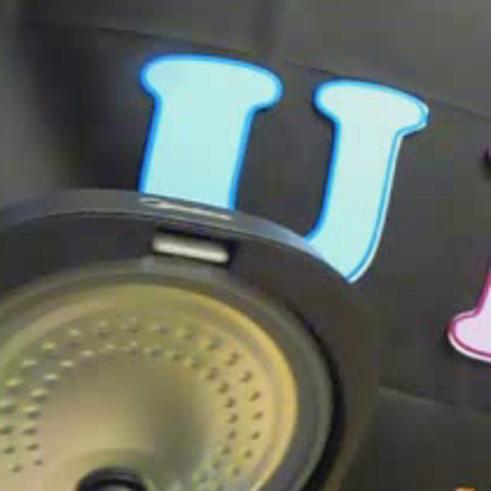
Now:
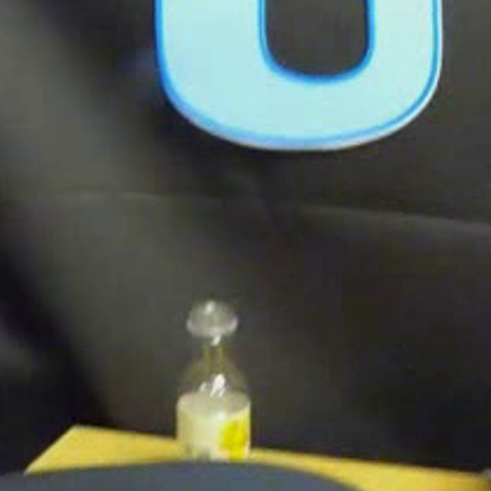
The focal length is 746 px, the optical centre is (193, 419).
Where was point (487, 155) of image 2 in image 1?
[400, 329]
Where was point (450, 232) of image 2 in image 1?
[352, 389]
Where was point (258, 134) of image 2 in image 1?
hidden
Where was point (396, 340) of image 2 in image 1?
hidden
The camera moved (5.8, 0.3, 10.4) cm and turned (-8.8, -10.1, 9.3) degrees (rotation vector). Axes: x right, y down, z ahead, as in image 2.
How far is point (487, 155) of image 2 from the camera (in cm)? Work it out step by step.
Same point in image 1: (400, 329)
Lens distortion: too large to triangulate
Estimated depth ≈ 67.4 cm
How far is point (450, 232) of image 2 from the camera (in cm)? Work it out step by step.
Same point in image 1: (352, 389)
Lens distortion: too large to triangulate
Estimated depth ≈ 71.3 cm
